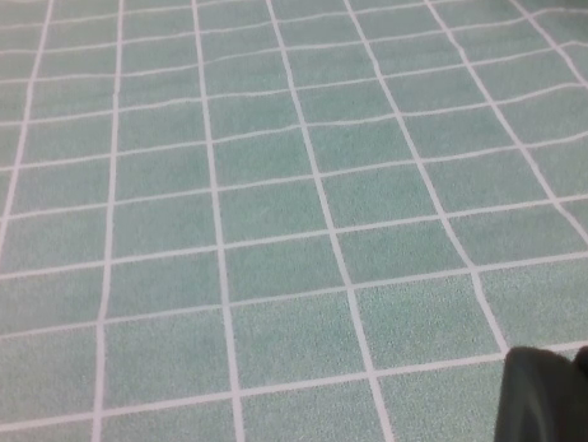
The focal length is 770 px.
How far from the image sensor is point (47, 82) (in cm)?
38.9

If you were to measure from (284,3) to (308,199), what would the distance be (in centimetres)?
17.5

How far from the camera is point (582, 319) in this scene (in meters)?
0.25

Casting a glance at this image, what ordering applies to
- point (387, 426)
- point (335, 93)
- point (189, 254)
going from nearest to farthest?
1. point (387, 426)
2. point (189, 254)
3. point (335, 93)

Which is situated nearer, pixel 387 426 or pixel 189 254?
pixel 387 426

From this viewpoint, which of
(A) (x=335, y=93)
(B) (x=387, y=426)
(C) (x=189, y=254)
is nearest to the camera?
(B) (x=387, y=426)

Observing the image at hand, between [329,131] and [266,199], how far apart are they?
5.1cm

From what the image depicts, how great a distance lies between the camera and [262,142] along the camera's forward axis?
1.101 feet

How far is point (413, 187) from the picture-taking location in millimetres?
305

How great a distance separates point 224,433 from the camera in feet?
0.74

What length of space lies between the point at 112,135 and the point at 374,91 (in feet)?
0.40

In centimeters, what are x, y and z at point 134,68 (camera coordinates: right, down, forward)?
(-8.2, -7.8, 39.4)

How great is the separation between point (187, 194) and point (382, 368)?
116 mm

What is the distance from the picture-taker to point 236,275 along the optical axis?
0.27 metres

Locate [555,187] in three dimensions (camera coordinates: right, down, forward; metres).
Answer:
(0.099, -0.012, 0.298)

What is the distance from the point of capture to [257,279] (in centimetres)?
27.1

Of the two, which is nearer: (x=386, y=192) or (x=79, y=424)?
(x=79, y=424)

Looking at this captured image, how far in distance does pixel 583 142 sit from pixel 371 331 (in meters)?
0.13

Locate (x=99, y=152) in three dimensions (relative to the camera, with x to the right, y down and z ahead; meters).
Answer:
(-0.086, -0.030, 0.339)

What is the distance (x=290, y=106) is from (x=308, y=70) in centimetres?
3.2

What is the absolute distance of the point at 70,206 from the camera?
0.31 m

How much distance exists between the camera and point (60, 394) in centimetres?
23.9

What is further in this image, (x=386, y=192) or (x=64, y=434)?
(x=386, y=192)
